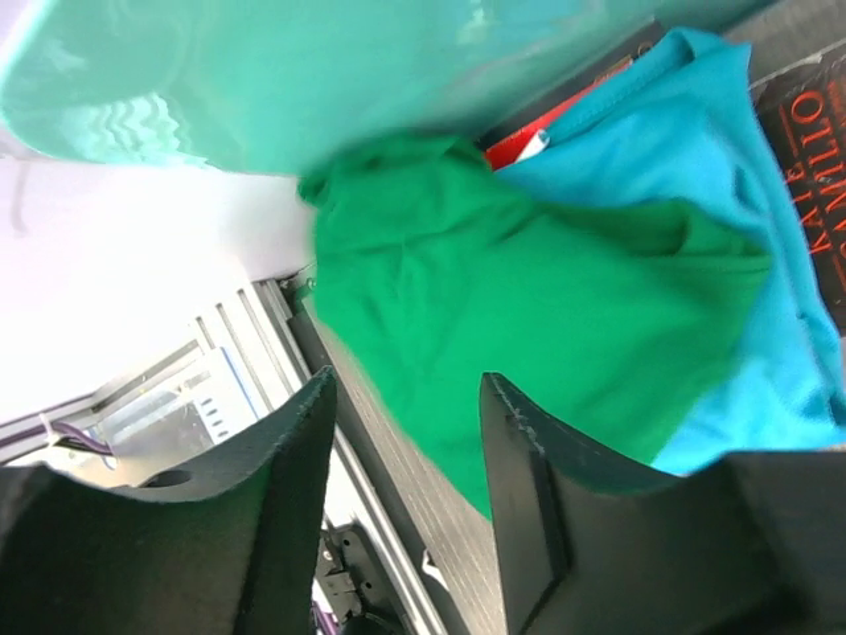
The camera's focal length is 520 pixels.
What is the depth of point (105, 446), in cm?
56.0
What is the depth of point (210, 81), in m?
0.148
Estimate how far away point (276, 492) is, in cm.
8.5
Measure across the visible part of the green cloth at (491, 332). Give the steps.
Actual size ≈ 21.5 cm
Edges: (317, 284), (704, 391)
Apparent size = √((704 − 317)² + (391 − 284)²) = 402 px
